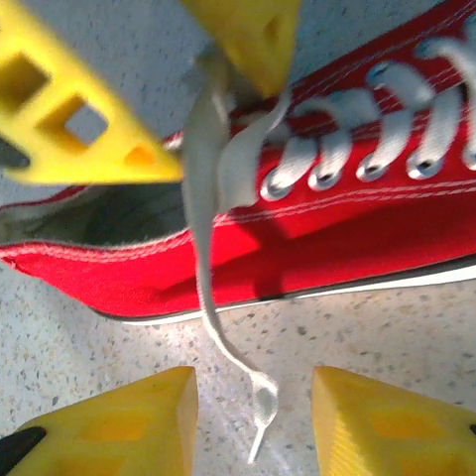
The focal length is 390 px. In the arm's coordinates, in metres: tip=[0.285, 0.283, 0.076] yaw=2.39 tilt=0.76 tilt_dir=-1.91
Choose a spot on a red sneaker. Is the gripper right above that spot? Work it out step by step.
Red sneaker: pixel (421, 176)
Spot straight below the gripper: (314, 363)
Offset right in the image ≈ 0.043 m
Offset up in the image ≈ 0.057 m
Image right, in the arm's axes = (cos(yaw), sin(yaw)) = (cos(2.39), sin(2.39)) = (-0.731, 0.683)
Image up, in the arm's axes = (-sin(yaw), cos(yaw)) = (-0.683, -0.731)
Move = offset right × image right + offset up × image up = 0.043 × (-0.731, 0.683) + 0.057 × (-0.683, -0.731) = (-0.070, -0.012) m
Target = tip + move = (0.285, 0.283) + (-0.070, -0.012) = (0.215, 0.271) m
Distance to move = √((-0.070)² + (-0.012)²) = 0.071 m
Lined up (within 0.02 m)? 0.071 ≥ 0.02, so no
